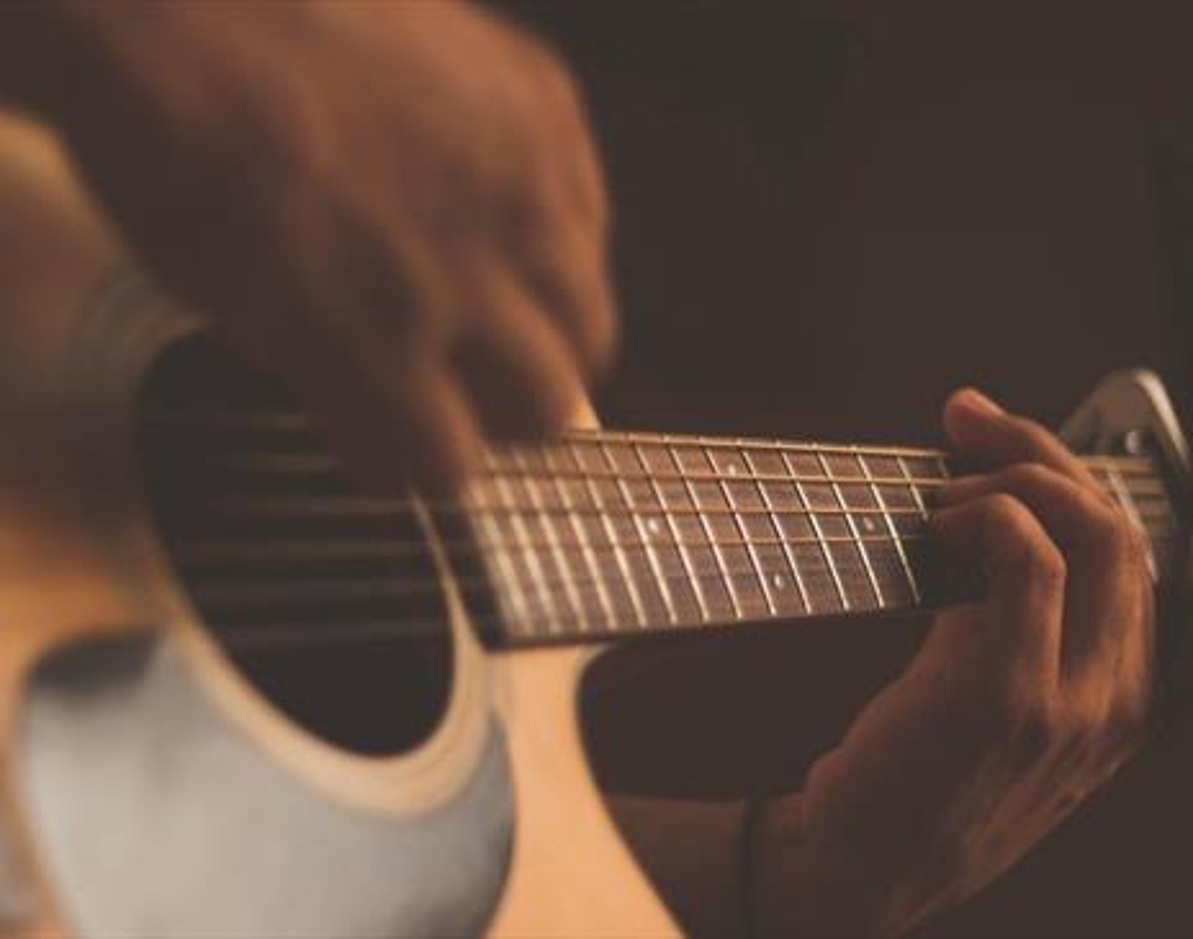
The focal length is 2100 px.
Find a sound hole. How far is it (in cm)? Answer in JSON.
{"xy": [294, 554], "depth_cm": 45.0}
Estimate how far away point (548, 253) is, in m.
0.409
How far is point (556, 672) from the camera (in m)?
0.509
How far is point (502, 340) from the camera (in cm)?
40.3
